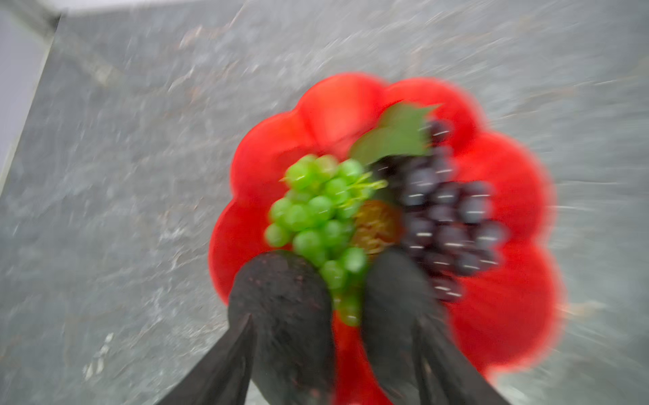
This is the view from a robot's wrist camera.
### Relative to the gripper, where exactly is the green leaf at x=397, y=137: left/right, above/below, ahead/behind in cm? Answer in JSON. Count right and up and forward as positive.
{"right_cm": 5.5, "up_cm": 5.0, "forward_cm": 11.1}

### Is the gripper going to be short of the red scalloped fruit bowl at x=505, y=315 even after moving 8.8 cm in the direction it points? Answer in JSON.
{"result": false}

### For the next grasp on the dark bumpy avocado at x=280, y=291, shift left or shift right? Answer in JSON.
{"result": "left"}

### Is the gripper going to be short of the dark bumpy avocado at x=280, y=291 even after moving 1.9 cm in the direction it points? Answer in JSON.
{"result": true}

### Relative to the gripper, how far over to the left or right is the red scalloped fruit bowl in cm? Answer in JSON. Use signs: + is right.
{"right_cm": 13.0}

